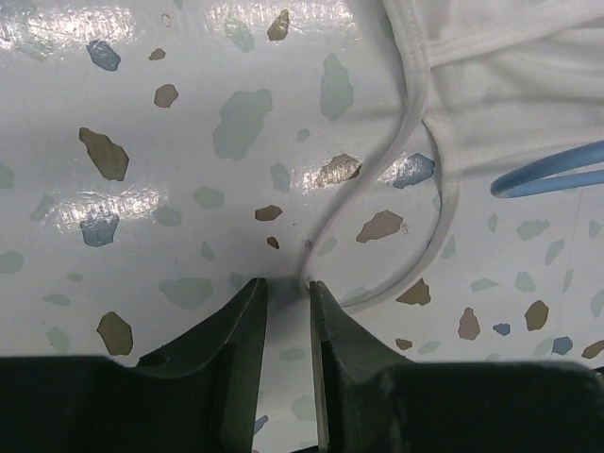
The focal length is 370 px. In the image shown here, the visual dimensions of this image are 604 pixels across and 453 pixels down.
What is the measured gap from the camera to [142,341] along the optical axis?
0.149 metres

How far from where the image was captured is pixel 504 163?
15.7cm

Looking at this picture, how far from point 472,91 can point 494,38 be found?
2.0 centimetres

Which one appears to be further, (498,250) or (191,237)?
(498,250)

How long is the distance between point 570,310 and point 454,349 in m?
0.070

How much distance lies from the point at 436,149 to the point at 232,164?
81 mm

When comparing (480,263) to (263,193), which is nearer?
(263,193)

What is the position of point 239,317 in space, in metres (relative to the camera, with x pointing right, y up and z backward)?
(-0.019, -0.024, -0.102)

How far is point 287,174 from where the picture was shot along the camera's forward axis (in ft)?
0.455

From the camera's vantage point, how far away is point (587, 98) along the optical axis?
15.5cm

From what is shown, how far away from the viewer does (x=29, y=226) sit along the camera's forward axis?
125 mm

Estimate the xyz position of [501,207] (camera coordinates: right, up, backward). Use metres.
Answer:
(0.087, 0.010, -0.165)

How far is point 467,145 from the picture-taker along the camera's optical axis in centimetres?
15.0

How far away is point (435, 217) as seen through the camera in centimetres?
15.9

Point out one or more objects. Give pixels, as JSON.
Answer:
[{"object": "hanger", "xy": [557, 170]}]

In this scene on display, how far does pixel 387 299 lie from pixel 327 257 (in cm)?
3.8

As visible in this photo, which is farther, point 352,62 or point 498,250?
point 498,250

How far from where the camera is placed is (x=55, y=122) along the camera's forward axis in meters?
0.116
